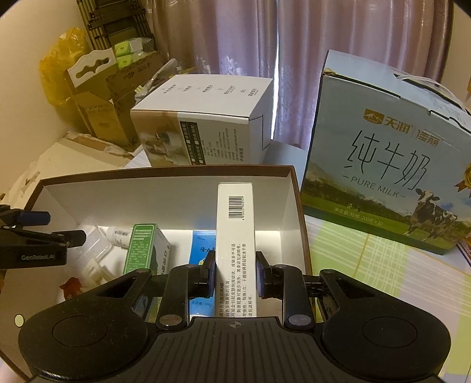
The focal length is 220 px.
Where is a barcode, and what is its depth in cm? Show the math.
Location: (236, 207)
Endpoints: (236, 196), (236, 218)
Size in pixels = 218 − 196 = 22 px
True size ≈ 1.5 cm
Depth = focal length × true size / size in pixels = 220 × 1.5 / 22 = 15.0 cm
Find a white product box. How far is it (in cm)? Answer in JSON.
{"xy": [206, 118], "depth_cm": 24.6}
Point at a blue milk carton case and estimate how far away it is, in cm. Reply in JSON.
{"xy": [383, 153], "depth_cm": 17.8}
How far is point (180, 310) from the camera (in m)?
0.06
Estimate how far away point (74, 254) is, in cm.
27.5
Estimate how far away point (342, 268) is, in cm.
25.2
